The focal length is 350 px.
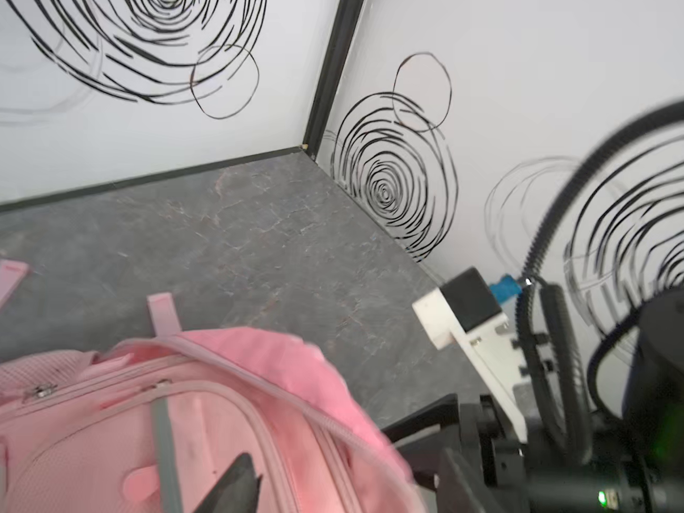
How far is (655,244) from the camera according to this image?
1.488ft

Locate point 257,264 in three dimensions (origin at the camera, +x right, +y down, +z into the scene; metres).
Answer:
(-0.125, 0.012, 0.526)

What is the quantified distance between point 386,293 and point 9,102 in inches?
21.06

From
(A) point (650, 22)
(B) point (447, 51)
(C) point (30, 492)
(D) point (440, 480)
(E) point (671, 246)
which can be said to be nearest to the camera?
(D) point (440, 480)

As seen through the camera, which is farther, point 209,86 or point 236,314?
point 209,86

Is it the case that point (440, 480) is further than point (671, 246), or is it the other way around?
point (671, 246)

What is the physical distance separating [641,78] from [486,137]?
0.192m

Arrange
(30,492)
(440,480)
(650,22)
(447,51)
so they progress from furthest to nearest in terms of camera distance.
(447,51)
(650,22)
(30,492)
(440,480)

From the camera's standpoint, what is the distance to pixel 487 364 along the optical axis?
0.204 metres

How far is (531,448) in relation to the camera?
18.5 centimetres

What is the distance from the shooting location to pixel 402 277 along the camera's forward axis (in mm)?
610

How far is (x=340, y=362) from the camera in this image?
0.463m

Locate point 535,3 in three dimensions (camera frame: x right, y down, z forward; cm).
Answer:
(25.7, -31.2, 47.1)

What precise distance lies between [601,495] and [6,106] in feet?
2.120

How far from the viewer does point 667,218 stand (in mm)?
438

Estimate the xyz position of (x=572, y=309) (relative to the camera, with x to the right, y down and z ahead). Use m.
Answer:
(0.362, 0.079, 0.544)

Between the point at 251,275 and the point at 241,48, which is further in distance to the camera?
the point at 241,48

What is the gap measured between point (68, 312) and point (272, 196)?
0.340 meters

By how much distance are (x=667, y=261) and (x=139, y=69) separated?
0.748 metres

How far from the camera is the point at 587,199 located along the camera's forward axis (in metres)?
0.490

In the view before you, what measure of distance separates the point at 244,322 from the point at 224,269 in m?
0.086

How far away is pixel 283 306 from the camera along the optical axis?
49.2 centimetres

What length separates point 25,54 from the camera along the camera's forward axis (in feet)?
1.357
